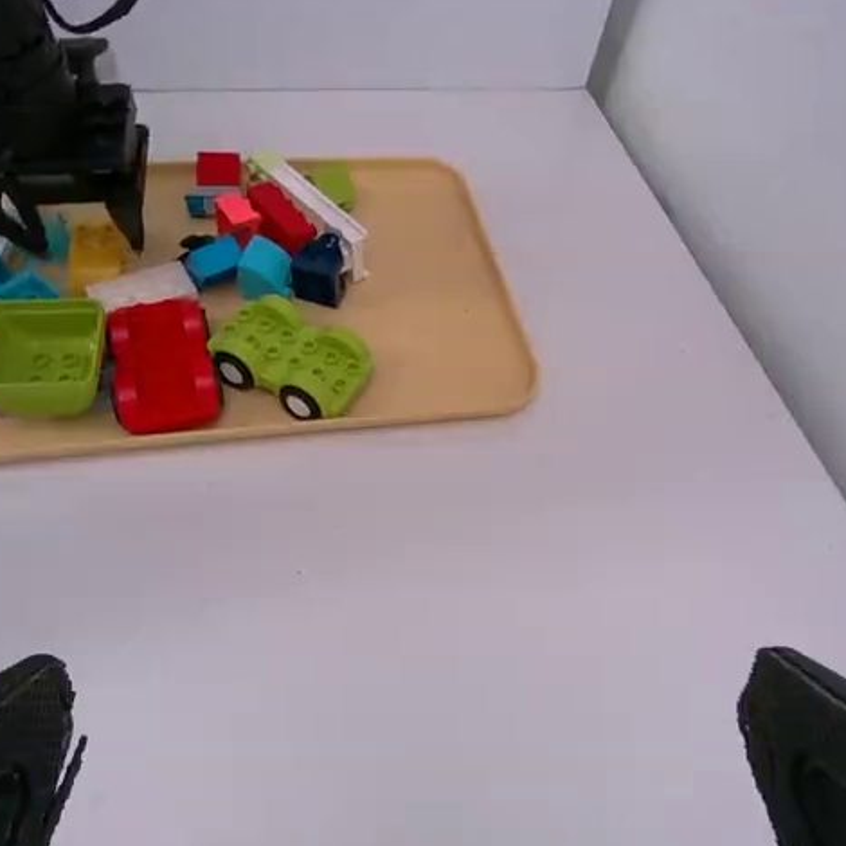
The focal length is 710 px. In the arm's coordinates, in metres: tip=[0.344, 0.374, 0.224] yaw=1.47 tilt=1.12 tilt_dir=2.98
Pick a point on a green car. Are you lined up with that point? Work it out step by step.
Green car: pixel (315, 369)
Going straight down, the gripper lands: below the picture
Error right in the picture ≈ -0.031 m
Error up in the picture ≈ 0.265 m
Picture right, in the arm's axes = (cos(yaw), sin(yaw)) = (cos(1.47), sin(1.47)) = (0.101, 0.995)
Picture up, in the arm's axes = (-sin(yaw), cos(yaw)) = (-0.995, 0.101)
Move = error right × picture right + error up × picture up = -0.031 × (0.101, 0.995) + 0.265 × (-0.995, 0.101) = (-0.267, -0.004) m
Goal = tip + move = (0.344, 0.374) + (-0.267, -0.004) = (0.077, 0.370) m
Distance to move = √((-0.267)² + (-0.004)²) = 0.267 m
Lined up (within 0.02 m)? 0.267 ≥ 0.02, so no
